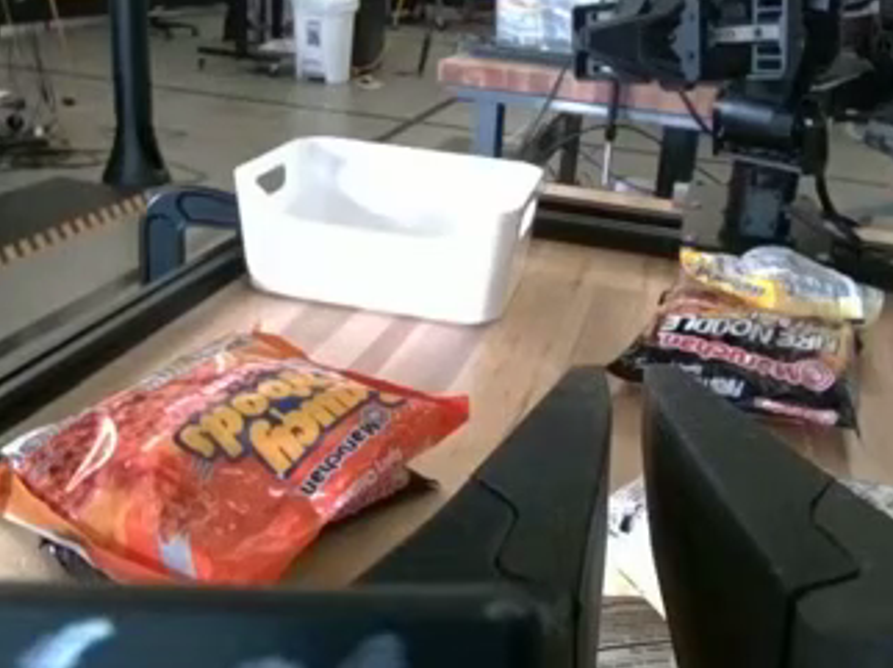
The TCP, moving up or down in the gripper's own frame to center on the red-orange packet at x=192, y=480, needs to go 12.4 centimeters down.
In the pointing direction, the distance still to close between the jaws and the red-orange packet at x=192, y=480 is 16.8 centimeters.
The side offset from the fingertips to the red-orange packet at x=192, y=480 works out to 13.5 centimeters left.
